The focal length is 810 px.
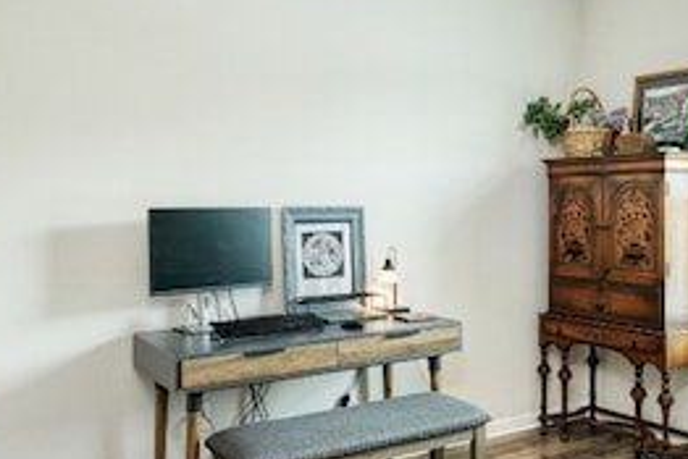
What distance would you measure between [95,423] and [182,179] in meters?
1.02

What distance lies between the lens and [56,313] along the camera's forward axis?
342cm

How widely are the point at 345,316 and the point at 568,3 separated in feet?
7.52

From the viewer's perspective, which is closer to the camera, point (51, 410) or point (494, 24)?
point (51, 410)

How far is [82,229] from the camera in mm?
3450

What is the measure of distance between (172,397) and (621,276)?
2104 millimetres

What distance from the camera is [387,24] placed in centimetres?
403

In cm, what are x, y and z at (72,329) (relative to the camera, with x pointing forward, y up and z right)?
(345, -38, -100)

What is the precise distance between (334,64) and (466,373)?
1.73 m

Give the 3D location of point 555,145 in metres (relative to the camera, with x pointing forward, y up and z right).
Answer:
(4.50, 0.48, 1.22)

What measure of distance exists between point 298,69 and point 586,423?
2475 millimetres

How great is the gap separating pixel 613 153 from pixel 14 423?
9.59 feet

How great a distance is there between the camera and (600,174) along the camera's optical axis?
13.0 ft

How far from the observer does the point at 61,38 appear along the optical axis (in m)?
3.38

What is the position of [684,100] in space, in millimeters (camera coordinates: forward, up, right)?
(3907, 662, 1747)

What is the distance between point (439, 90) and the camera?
164 inches

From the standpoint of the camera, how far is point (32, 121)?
3.36 meters

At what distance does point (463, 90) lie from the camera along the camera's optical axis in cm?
424

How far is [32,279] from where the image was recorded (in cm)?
338

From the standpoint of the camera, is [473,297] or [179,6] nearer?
[179,6]

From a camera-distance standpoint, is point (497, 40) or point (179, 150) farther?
point (497, 40)
